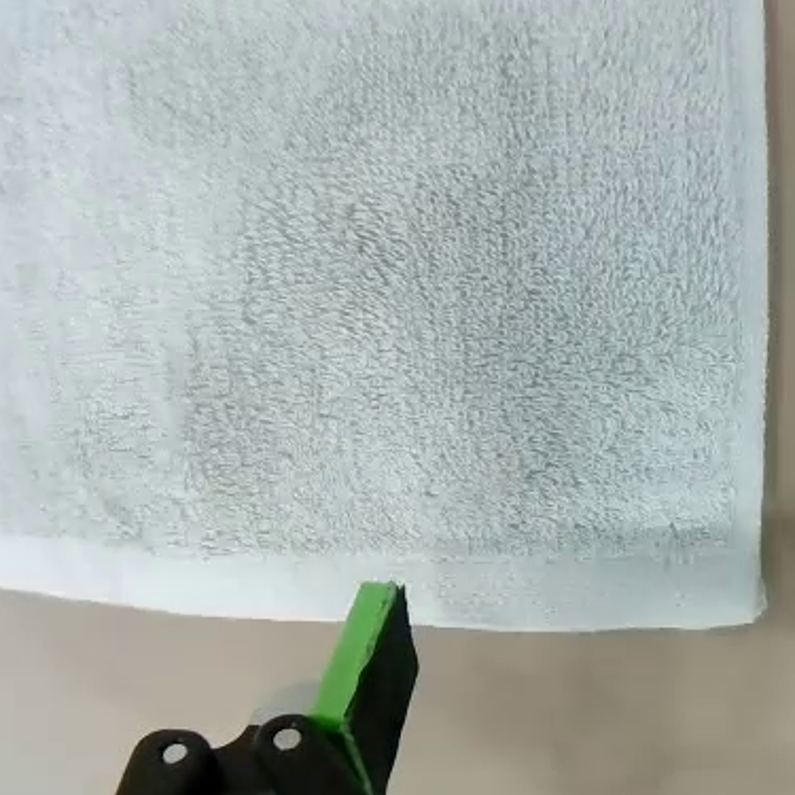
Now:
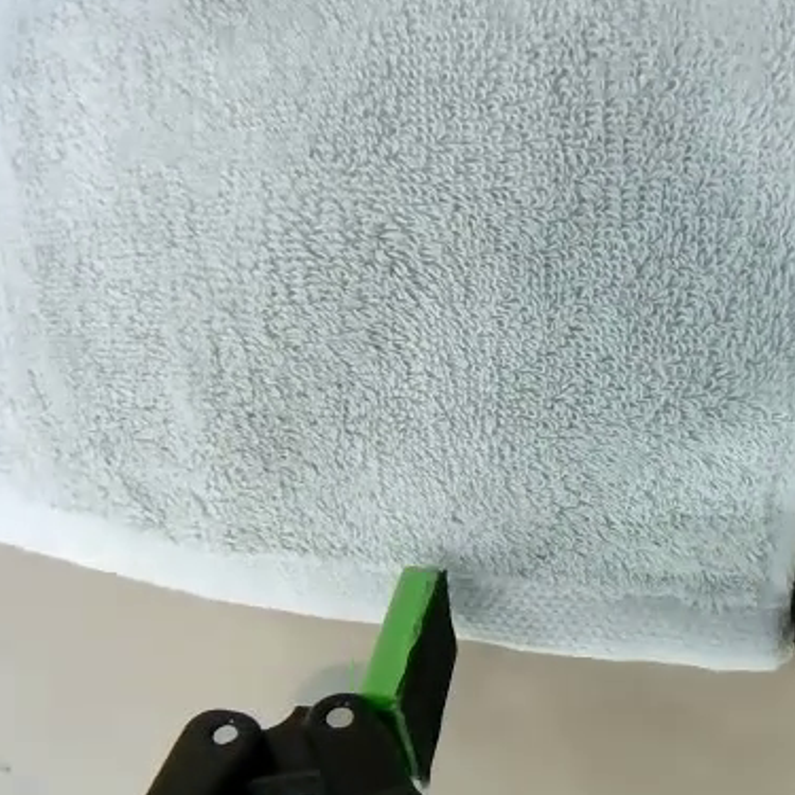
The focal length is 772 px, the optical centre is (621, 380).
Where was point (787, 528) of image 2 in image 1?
[746, 472]
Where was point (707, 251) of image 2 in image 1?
[646, 209]
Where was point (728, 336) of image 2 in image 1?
[672, 286]
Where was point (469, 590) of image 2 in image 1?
[444, 571]
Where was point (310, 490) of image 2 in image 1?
[286, 482]
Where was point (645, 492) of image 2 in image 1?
[609, 447]
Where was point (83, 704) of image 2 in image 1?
[62, 754]
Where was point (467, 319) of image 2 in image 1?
[432, 292]
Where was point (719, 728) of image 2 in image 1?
[705, 696]
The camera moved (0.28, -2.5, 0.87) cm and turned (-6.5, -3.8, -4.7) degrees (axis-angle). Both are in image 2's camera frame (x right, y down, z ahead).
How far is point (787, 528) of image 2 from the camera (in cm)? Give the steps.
Match in image 1: (746, 472)
Lens distortion: small
Corrected for the turn = (746, 472) rotated by (6.5, 3.8, 4.7) degrees = (794, 397)
Shift in y = 397 − 528 = -131 px
Pixels from centre = 397 − 380 = 17 px
Depth = (focal length × move down − pixels from centre × move ahead) ÷ shift = (772 × (-2.5) − 17 × 0.87) ÷ (-131) = (-1930 − 14.79) ÷ (-131) = -1944.79 ÷ (-131) = 14.8 cm
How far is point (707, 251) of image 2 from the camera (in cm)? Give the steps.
Match in image 1: (646, 209)
Lens distortion: small
Corrected for the turn = (646, 209) rotated by (6.5, 3.8, 4.7) degrees = (717, 118)
Shift in y = 118 − 251 = -133 px
Pixels from centre = 118 − 380 = -262 px
Depth = (focal length × move down − pixels from centre × move ahead) ÷ shift = (772 × (-2.5) − (-262) × 0.87) ÷ (-133) = (-1930 − (-227.94)) ÷ (-133) = -1702.06 ÷ (-133) = 12.8 cm
